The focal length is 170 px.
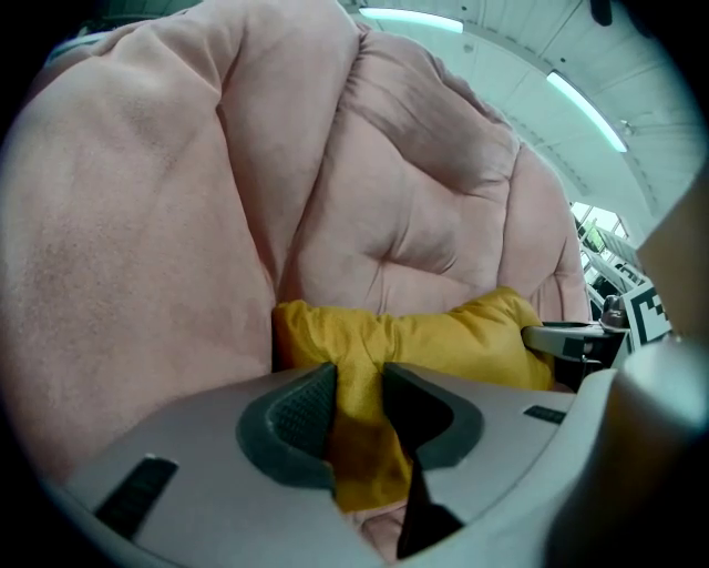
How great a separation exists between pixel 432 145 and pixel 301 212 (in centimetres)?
20.2

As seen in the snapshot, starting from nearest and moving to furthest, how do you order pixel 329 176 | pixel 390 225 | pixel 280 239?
pixel 280 239, pixel 329 176, pixel 390 225

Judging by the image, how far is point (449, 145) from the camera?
0.598 ft

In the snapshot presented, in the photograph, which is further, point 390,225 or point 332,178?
point 390,225

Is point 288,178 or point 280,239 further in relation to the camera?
point 280,239

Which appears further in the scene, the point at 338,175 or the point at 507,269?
the point at 507,269

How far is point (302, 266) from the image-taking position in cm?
16.3

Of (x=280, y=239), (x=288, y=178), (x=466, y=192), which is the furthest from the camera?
(x=466, y=192)

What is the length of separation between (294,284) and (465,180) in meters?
0.30

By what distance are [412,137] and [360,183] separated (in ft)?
0.36

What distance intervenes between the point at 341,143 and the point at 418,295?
0.712 feet

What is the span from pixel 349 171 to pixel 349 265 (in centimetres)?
10.2

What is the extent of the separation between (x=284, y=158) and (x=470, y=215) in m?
0.28

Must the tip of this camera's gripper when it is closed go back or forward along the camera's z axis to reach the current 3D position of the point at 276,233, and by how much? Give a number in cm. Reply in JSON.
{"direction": "forward", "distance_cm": 1.9}

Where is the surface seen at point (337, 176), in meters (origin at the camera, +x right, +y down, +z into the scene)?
(-0.021, -0.110, 0.158)

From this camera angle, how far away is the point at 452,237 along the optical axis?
0.24 meters

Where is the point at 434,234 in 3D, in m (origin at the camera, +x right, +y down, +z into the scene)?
(0.110, -0.069, 0.225)

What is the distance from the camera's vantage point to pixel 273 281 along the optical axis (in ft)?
0.48

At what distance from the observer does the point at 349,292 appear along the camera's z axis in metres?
0.18

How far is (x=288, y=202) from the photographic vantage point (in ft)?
0.40

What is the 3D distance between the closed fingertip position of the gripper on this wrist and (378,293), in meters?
0.11

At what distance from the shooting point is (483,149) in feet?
0.60

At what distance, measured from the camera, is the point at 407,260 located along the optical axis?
23.7 centimetres

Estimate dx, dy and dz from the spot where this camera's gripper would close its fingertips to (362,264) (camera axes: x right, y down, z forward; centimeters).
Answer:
(-0.2, -7.4, 8.1)

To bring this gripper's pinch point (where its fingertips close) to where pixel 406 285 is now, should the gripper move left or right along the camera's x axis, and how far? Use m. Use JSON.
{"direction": "right", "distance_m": 0.060}

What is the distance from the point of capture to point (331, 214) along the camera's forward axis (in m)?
0.16

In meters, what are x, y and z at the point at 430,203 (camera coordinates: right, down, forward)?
(0.102, -0.111, 0.214)
